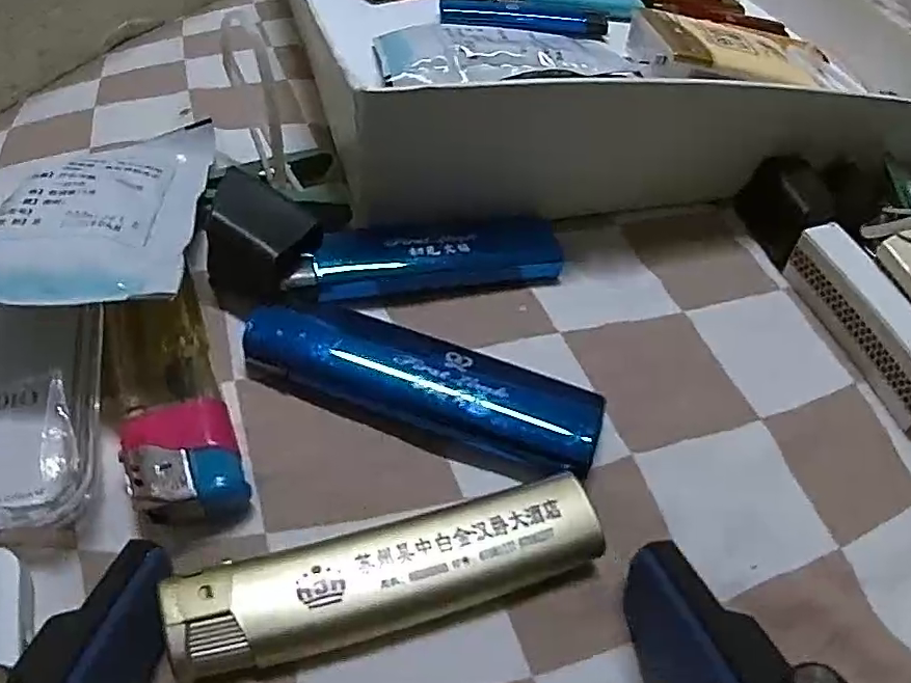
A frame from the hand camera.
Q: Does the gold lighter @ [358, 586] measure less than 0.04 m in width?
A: yes
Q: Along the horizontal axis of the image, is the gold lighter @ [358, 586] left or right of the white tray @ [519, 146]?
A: left
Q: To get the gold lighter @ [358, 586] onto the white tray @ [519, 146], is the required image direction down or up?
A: up
